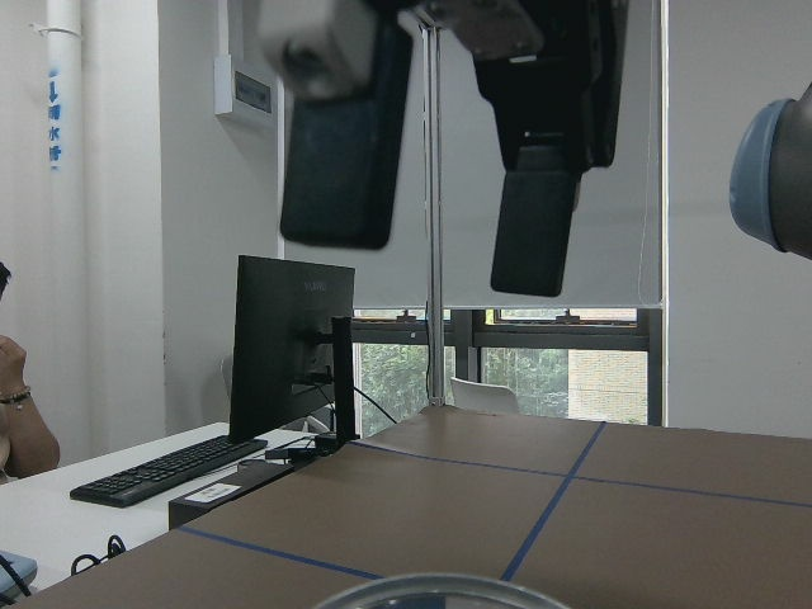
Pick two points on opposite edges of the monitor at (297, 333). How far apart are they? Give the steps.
Physical size ≈ 31.1 cm
Opposite edges: (293, 419), (301, 262)
Size in pixels = √((301 − 293)² + (419 − 262)²) = 157 px
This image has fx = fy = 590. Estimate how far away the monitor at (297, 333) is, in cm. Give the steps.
Distance from the camera = focal length × physical size / size in pixels = 590 × 31.1 / 157 = 116.9 cm
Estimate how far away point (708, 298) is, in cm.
223.3
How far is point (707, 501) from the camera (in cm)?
78.9
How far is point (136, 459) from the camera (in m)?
1.343
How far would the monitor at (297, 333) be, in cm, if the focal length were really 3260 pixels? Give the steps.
Distance from the camera = focal length × physical size / size in pixels = 3260 × 31.1 / 157 = 645.8 cm
